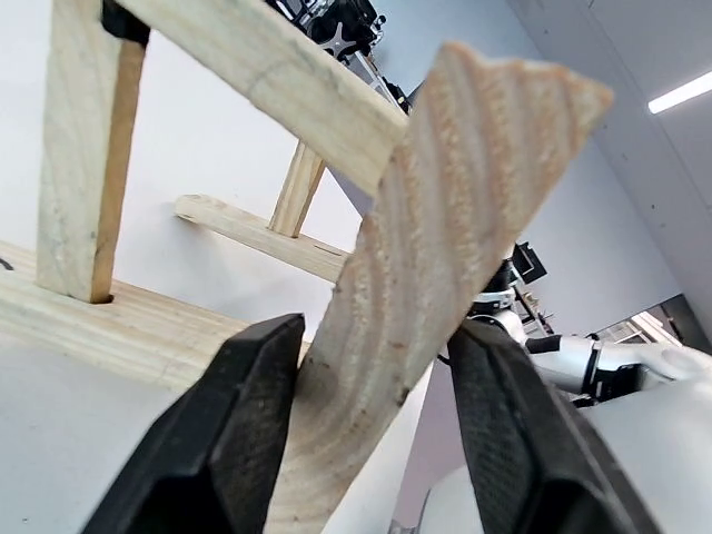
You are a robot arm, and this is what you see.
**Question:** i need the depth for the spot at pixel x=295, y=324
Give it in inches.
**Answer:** 3.5

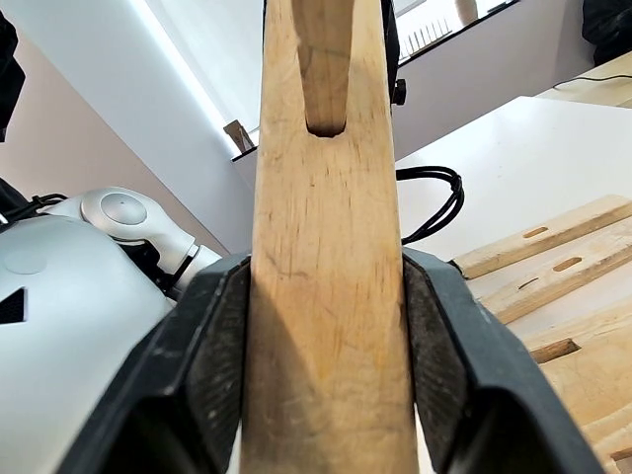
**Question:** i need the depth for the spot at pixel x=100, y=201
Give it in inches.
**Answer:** 11.9

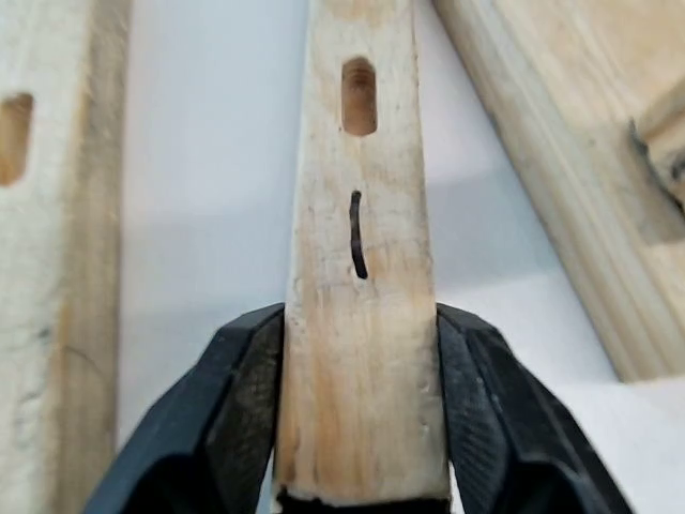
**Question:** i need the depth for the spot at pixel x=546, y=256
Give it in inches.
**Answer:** 4.5

